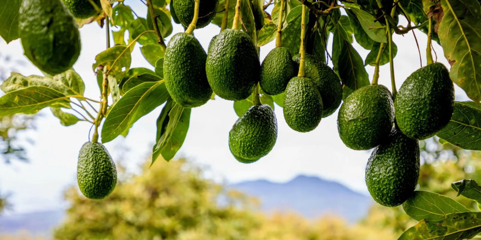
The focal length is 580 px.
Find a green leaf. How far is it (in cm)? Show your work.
Location: (133, 108)
Opposite edges: (102, 134), (163, 83)
Span in the image = √((163 - 102)² + (134 - 83)²) = 80 px
Real span ≈ 12.6 cm
Distance from the camera = focal length · real span / span in the image = 580 · 12.6 / 80 = 91.3 cm
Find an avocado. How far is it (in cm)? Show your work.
Location: (393, 169)
Opposite edges: (384, 205), (402, 133)
Span in the image = √((402 - 384)² + (205 - 133)²) = 74 px
Real span ≈ 9.3 cm
Distance from the camera = focal length · real span / span in the image = 580 · 9.3 / 74 = 72.9 cm
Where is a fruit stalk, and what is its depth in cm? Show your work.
Location: (302, 44)
Opposite edges: (301, 76), (303, 4)
Span in the image = √((303 - 301)² + (76 - 4)²) = 72 px
Real span ≈ 9.2 cm
Distance from the camera = focal length · real span / span in the image = 580 · 9.2 / 72 = 74.1 cm
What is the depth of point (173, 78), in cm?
75.6
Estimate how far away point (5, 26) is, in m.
0.685
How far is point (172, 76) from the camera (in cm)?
75.7
